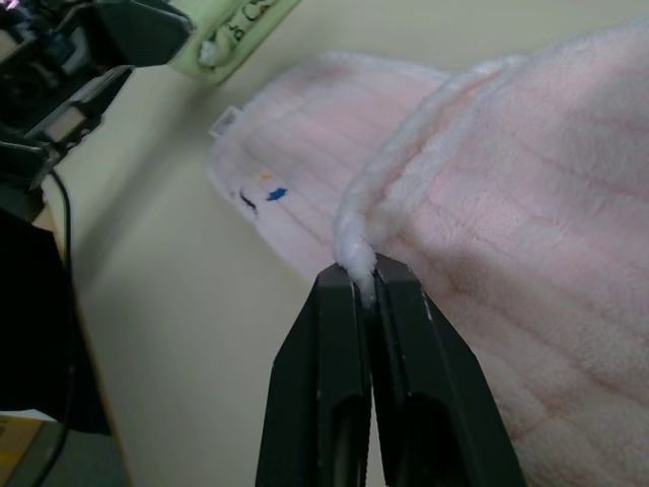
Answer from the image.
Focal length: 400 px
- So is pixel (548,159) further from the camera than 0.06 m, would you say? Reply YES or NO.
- YES
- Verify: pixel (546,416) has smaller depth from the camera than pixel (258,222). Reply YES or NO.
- YES
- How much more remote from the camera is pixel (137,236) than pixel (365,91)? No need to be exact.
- ~0.10 m
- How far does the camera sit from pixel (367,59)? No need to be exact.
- ~0.21 m
